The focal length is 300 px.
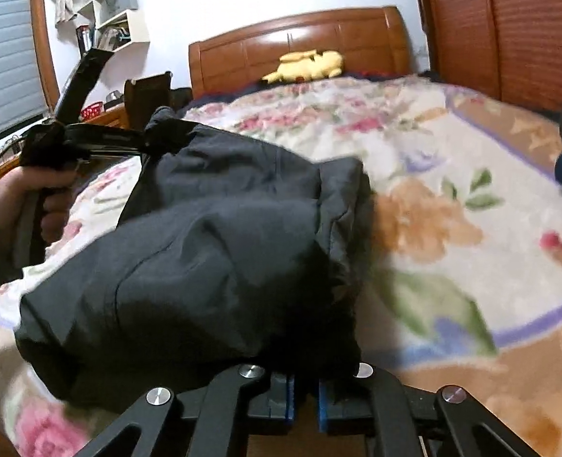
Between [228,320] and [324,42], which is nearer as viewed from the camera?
[228,320]

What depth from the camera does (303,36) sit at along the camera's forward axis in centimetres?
155.3

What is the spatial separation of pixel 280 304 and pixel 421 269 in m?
0.13

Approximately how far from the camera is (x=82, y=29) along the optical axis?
4.954ft

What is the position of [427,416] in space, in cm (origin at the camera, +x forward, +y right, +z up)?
(6.0, 3.6, -4.8)

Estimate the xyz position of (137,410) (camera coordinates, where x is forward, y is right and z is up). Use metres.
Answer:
(0.061, -0.038, -0.045)

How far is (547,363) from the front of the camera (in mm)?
93

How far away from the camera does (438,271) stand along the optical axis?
17.5 cm

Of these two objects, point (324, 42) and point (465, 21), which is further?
point (324, 42)

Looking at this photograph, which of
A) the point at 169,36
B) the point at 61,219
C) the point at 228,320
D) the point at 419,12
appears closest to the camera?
the point at 228,320

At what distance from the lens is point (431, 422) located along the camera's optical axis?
59mm

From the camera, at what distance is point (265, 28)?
1588 millimetres

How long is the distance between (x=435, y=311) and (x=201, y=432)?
139mm

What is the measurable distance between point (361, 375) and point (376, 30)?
1912mm

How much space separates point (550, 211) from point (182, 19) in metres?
2.23

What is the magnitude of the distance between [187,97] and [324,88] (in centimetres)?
97.3

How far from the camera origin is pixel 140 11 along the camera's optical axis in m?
1.58

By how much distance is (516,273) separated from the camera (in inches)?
5.95

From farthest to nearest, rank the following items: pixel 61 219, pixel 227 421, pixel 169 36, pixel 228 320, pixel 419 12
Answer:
pixel 169 36
pixel 419 12
pixel 61 219
pixel 228 320
pixel 227 421

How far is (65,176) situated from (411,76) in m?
1.60

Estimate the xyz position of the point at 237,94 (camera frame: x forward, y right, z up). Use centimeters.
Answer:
(156.1, -24.8, 73.6)

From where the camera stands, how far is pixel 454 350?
4.83 inches

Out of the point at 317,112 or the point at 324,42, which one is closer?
the point at 317,112
